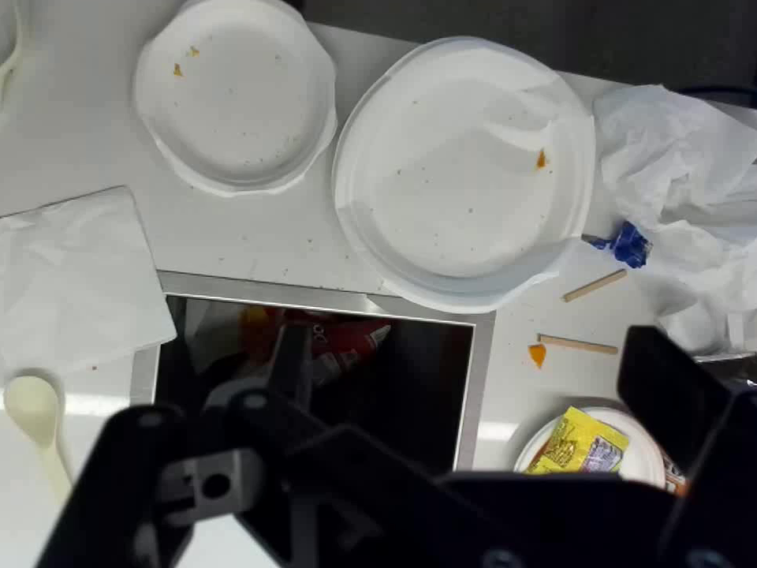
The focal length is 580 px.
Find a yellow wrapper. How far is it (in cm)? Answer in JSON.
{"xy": [583, 448], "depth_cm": 51.0}
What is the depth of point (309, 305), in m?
0.464
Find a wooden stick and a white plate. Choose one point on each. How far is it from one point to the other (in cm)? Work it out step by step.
Wooden stick: pixel (612, 277), depth ≈ 51.3 cm
White plate: pixel (236, 115), depth ≈ 43.7 cm
Gap in the image plane ≈ 34.0 cm
Depth gap = 51.3 − 43.7 = 7.6 cm
Straight-line distance = √(gap in the image plane² + depth gap²) = √(34.0² + 7.6²) = 34.8 cm
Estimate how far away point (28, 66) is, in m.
0.409
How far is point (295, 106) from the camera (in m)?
0.444
